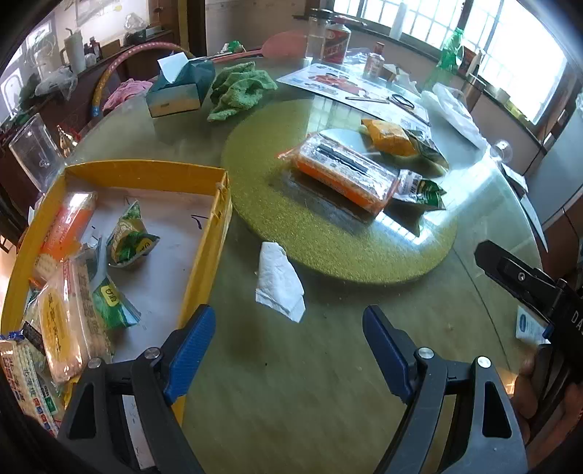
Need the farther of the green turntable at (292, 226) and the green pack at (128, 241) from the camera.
green turntable
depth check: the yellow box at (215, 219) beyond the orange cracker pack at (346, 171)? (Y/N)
N
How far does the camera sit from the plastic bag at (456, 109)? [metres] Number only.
0.363
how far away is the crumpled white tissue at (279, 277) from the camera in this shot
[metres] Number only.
0.162
